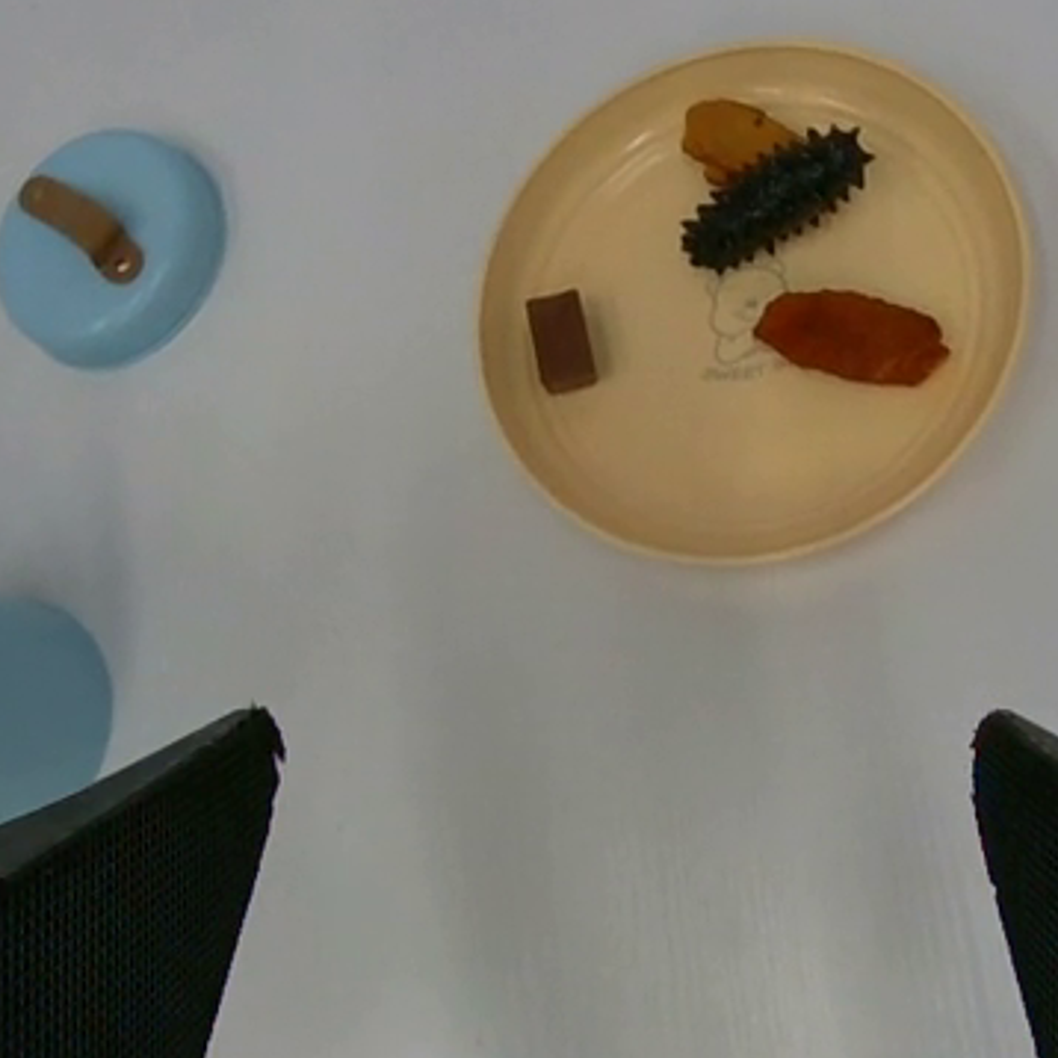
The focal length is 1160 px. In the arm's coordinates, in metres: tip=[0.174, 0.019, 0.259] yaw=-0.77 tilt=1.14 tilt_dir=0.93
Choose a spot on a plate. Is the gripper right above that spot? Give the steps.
Plate: at (719, 453)
Going straight down, the gripper lands at: (837, 810)
Offset right in the picture ≈ -0.036 m
Offset up in the picture ≈ 0.128 m
Picture right, in the arm's axes = (cos(yaw), sin(yaw)) = (cos(-0.77), sin(-0.77)) = (0.718, -0.696)
Picture up, in the arm's axes = (-sin(yaw), cos(yaw)) = (0.696, 0.718)
Move = offset right × picture right + offset up × picture up = -0.036 × (0.718, -0.696) + 0.128 × (0.696, 0.718) = (0.063, 0.117) m
Target = tip + move = (0.174, 0.019) + (0.063, 0.117) = (0.237, 0.136) m
Length of the move = √(0.063² + 0.117²) = 0.133 m
Lined up (within 0.02 m)? 0.133 ≥ 0.02, so no
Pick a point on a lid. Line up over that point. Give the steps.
Lid: at (107, 246)
Going straight down, the gripper lands at: (837, 810)
Offset right in the picture ≈ -0.292 m
Offset up in the picture ≈ 0.235 m
Picture right, in the arm's axes = (cos(yaw), sin(yaw)) = (cos(-0.77), sin(-0.77)) = (0.718, -0.696)
Picture up, in the arm's axes = (-sin(yaw), cos(yaw)) = (0.696, 0.718)
Move = offset right × picture right + offset up × picture up = -0.292 × (0.718, -0.696) + 0.235 × (0.696, 0.718) = (-0.046, 0.372) m
Target = tip + move = (0.174, 0.019) + (-0.046, 0.372) = (0.128, 0.391) m
Length of the move = √((-0.046)² + 0.372²) = 0.375 m
Lined up before the move (within 0.02 m)? 0.375 ≥ 0.02, so no
